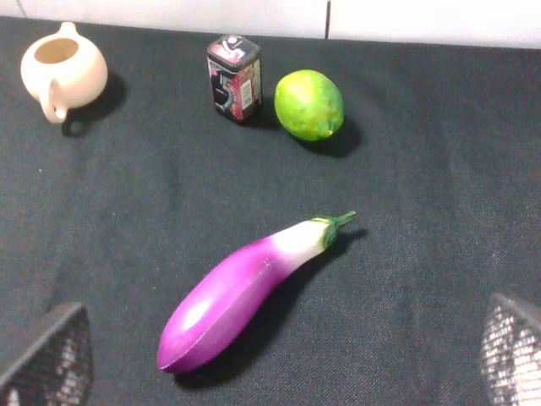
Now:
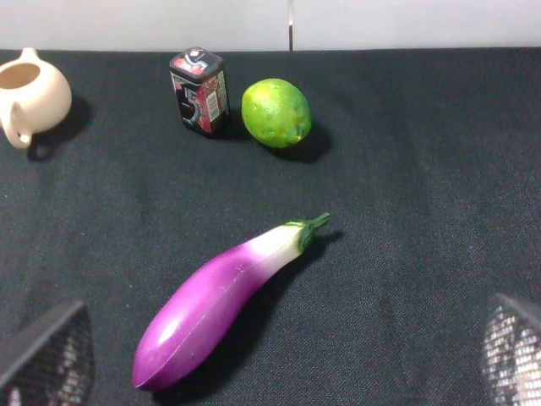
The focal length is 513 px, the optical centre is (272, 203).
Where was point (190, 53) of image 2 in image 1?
[228, 40]
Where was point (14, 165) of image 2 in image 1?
[49, 139]
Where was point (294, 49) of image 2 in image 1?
[329, 37]
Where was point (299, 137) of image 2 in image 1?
[330, 132]
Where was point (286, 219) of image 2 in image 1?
[313, 214]
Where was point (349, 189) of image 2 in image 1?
[376, 188]
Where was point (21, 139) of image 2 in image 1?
[57, 114]
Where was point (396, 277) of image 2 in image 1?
[418, 279]
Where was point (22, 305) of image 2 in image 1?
[53, 280]
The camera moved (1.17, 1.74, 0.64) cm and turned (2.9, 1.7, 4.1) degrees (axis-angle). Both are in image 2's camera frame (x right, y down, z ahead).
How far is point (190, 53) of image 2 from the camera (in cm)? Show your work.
Same point in image 1: (228, 40)
Lens distortion: small
Corrected for the turn = (228, 40) rotated by (-2.9, -1.7, -4.1) degrees = (203, 72)
Disparity in y = 72 − 53 = 19 px
Pixels from centre = 72 − 203 = -131 px
Depth = (focal length × move down − pixels from centre × move ahead) / disparity = (513 × 1.74 − (-131) × 0.64) / 19 = (892.62 − (-83.84)) / 19 = 976.46 / 19 = 51.4 cm
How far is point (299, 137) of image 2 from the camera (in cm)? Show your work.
Same point in image 1: (330, 132)
Lens distortion: small
Corrected for the turn = (330, 132) rotated by (-2.9, -1.7, -4.1) degrees = (310, 155)
Disparity in y = 155 − 137 = 18 px
Pixels from centre = 155 − 203 = -48 px
Depth = (focal length × move down − pixels from centre × move ahead) / disparity = (513 × 1.74 − (-48) × 0.64) / 18 = (892.62 − (-30.72)) / 18 = 923.34 / 18 = 51.3 cm
